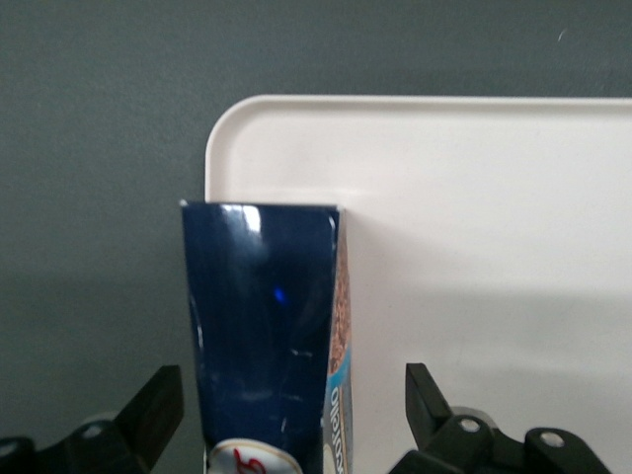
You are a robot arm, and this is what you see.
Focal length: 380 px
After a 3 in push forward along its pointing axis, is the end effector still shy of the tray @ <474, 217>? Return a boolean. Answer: False
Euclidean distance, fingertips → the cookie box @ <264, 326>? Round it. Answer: 4 cm
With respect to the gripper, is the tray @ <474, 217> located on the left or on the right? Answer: Right
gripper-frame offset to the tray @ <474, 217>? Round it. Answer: 9 cm right, 6 cm up, 4 cm forward
